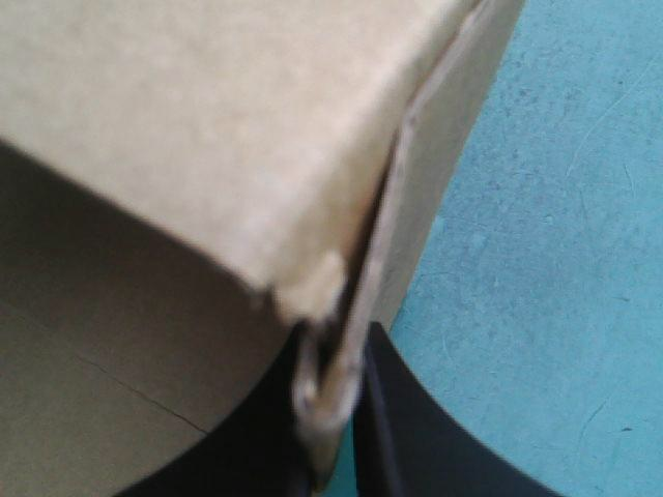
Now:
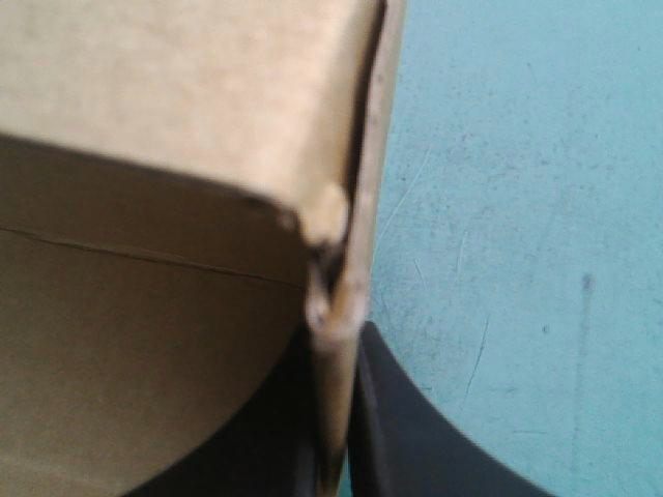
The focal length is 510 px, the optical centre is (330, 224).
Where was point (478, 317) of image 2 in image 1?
out of view
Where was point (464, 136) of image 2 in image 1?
out of view
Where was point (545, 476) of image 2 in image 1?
out of view
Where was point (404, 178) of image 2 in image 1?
[621, 82]
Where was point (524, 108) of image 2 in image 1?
out of view
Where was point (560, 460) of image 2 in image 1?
out of view
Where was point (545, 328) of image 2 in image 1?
out of view
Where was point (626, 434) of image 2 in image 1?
out of view
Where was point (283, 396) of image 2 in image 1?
on the gripper
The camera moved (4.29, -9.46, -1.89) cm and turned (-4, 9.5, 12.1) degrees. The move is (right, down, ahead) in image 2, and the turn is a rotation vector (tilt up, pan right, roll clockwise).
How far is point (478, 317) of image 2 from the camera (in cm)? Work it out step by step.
In image 1: out of view, so can't triangulate
Depth ≈ 28.4 cm
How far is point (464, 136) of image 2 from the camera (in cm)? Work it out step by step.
In image 1: out of view, so can't triangulate
Depth ≈ 32.0 cm
